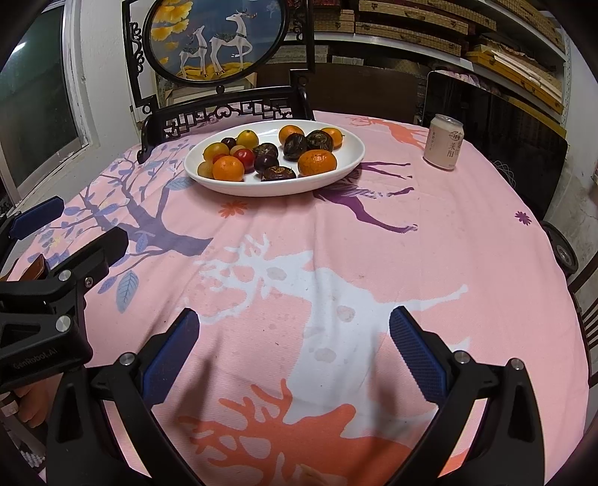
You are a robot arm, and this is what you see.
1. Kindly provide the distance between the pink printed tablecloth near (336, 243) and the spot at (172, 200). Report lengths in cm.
Close to 21.1cm.
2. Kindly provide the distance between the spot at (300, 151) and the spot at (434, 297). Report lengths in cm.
Close to 24.4cm.
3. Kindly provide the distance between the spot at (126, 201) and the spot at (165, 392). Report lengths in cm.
Close to 32.2cm.
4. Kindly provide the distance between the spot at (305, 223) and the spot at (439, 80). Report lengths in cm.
Close to 103.1cm.
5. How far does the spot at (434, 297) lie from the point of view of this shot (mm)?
That's 161mm.
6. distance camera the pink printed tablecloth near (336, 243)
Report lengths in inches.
Estimated at 8.2in.
